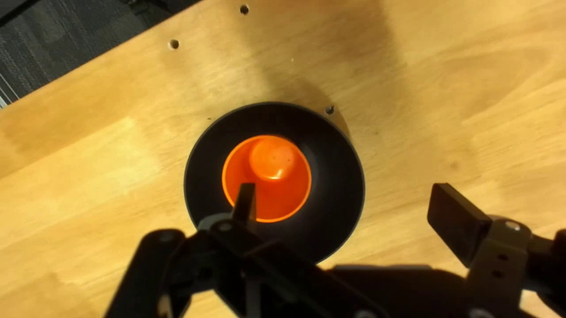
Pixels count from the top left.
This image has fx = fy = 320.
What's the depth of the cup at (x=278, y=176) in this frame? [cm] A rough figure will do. 36 cm
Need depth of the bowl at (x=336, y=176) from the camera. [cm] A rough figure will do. 34 cm
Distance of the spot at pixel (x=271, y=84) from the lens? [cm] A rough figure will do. 34 cm
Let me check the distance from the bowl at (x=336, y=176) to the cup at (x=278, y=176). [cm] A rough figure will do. 6 cm
